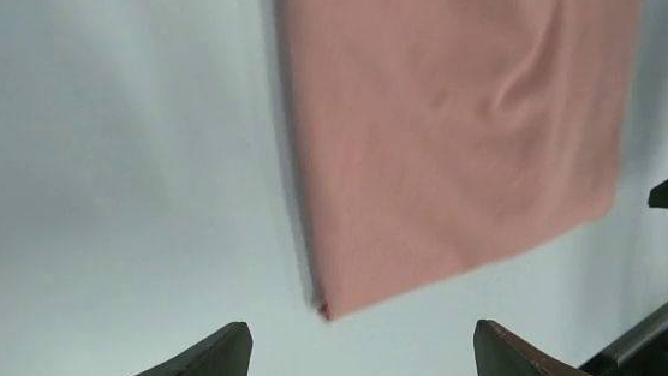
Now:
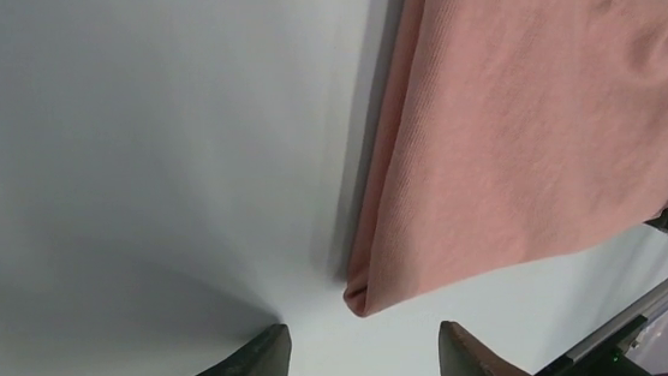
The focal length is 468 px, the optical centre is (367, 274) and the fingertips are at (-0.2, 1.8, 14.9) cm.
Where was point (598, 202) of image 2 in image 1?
[503, 215]
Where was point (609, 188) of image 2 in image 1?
[511, 203]
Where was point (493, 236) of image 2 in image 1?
[422, 254]
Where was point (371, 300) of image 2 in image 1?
[333, 310]
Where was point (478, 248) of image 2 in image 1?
[412, 265]
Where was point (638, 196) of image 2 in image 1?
[548, 204]
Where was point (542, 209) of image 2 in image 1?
[452, 230]
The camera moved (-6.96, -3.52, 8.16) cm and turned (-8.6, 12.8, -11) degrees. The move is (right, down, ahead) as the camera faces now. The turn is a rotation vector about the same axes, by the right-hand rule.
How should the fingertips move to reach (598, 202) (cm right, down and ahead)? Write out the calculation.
Match in image 1: (503, 215)
Lens distortion: small
With the camera's turn undone = (503, 215) rotated by (8.6, -12.8, 11) degrees = (413, 163)
Disparity in x = 413 - 598 = -185 px
Pixels from centre = 413 - 367 = 46 px
Depth = (focal length · move right - pixels from centre · move ahead) / disparity = (468 · (-6.96) - 46 · 8.16) / (-185) = (-3257.28 - 375.36) / (-185) = -3632.64 / (-185) = 19.6 cm
Right of the camera = (x - centre x) · depth / focal length = (598 - 367) · 19.6 / 468 = 9.7 cm
Down from the camera = (y - centre y) · depth / focal length = (202 - 274) · 19.6 / 468 = -3.0 cm
From the fingertips = (right, down, depth) - fingertips = (9.7, -3.0, 19.6) - (-0.2, 1.8, 14.9) = (9.9, -4.8, 4.7) cm
Is that point where the fingertips would close? no
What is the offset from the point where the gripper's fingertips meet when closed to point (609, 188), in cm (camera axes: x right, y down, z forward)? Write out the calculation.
Match in image 1: (511, 203)
Lens distortion: small
With the camera's turn undone = (511, 203) rotated by (8.6, -12.8, 11) degrees = (422, 153)
Disparity in x = 422 - 609 = -187 px
Pixels from centre = 422 - 367 = 55 px
Depth = (focal length · move right - pixels from centre · move ahead) / disparity = (468 · (-6.96) - 55 · 8.16) / (-187) = (-3257.28 - 448.8) / (-187) = -3706.08 / (-187) = 19.8 cm
Right of the camera = (x - centre x) · depth / focal length = (609 - 367) · 19.8 / 468 = 10.2 cm
Down from the camera = (y - centre y) · depth / focal length = (188 - 274) · 19.8 / 468 = -3.6 cm
From the fingertips = (right, down, depth) - fingertips = (10.2, -3.6, 19.8) - (-0.2, 1.8, 14.9) = (10.4, -5.4, 4.9) cm
Is that point where the fingertips would close? no
